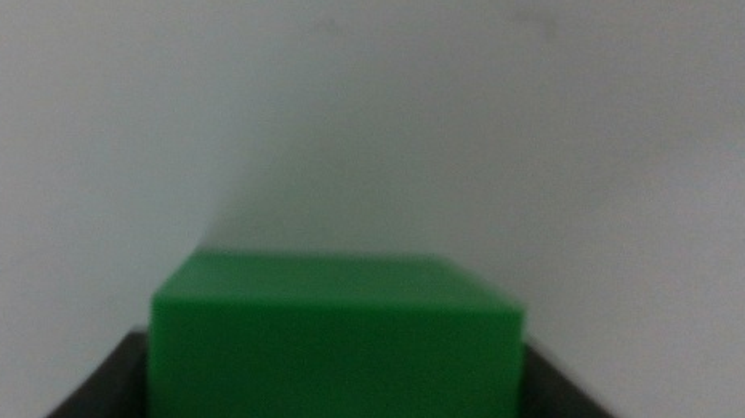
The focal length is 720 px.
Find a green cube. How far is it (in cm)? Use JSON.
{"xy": [335, 361], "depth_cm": 10.2}
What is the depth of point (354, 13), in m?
0.145
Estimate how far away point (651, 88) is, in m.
0.145
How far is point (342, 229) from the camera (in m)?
0.145
